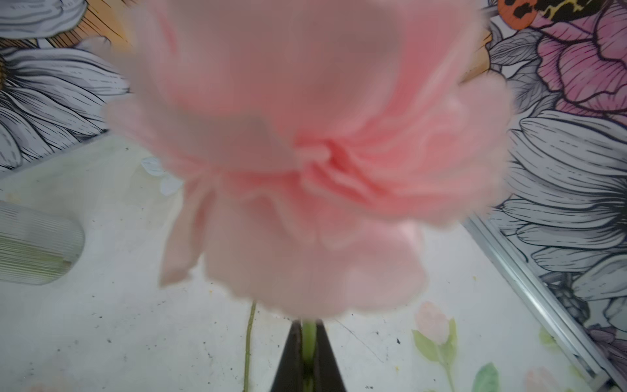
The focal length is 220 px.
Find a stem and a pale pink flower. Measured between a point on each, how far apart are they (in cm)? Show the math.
Stem: at (249, 332), depth ≈ 27.4 cm
Pale pink flower: at (432, 321), depth ≈ 28.1 cm
Offset in the image plane ≈ 23.3 cm
Depth offset = 28.1 − 27.4 = 0.7 cm
Distance = √(offset in the image plane² + depth offset²) = √(23.3² + 0.7²) = 23.3 cm
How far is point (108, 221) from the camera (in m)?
0.326
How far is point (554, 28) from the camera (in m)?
0.222
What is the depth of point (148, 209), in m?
0.333
